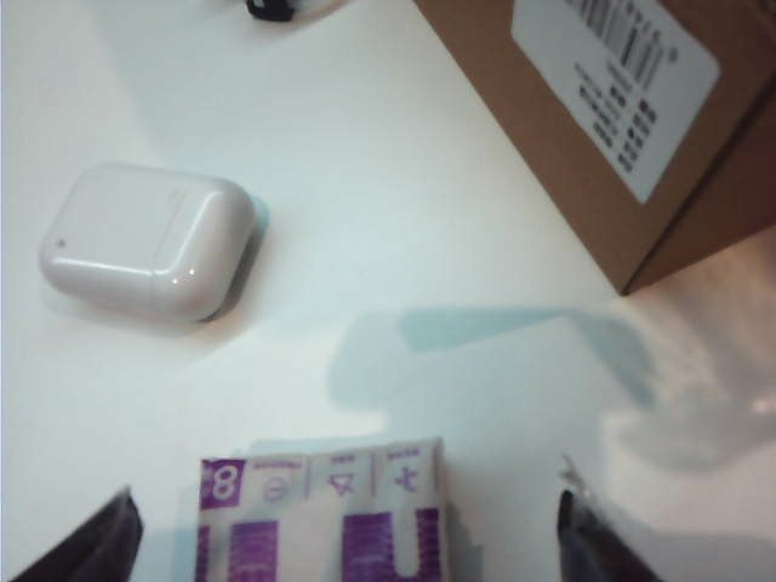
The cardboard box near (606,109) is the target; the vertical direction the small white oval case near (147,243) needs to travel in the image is up.
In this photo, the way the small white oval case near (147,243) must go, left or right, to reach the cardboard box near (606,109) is right.
